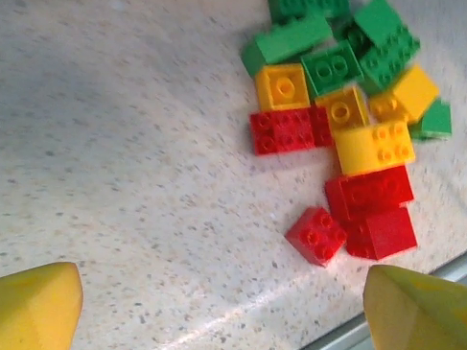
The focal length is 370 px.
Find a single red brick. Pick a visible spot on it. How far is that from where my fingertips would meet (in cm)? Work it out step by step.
Where the fingertips would meet: at (221, 284), depth ≈ 9.3 cm
Single red brick: at (318, 234), depth ≈ 26.5 cm
Forward = object depth − fingertip depth = 26.5 − 9.3 = 17.2 cm
Right of the fingertips ≈ 7.1 cm
Down from the fingertips ≈ 2.8 cm
Distance = √(forward² + right² + down²) = √(17.2² + 7.1² + 2.8²) = 18.8 cm
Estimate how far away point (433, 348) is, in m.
0.065
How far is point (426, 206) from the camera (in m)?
0.323
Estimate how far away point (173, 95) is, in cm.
27.3
